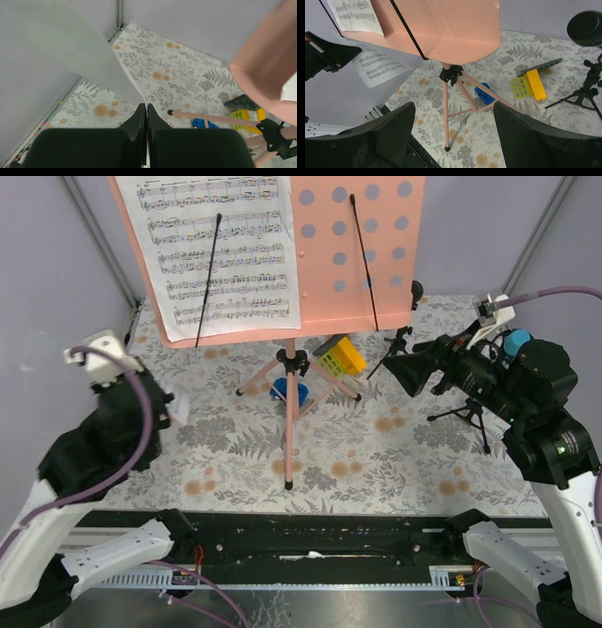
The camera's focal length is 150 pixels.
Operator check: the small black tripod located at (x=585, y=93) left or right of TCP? Right.
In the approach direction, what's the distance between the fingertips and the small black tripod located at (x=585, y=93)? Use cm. 16.5cm.
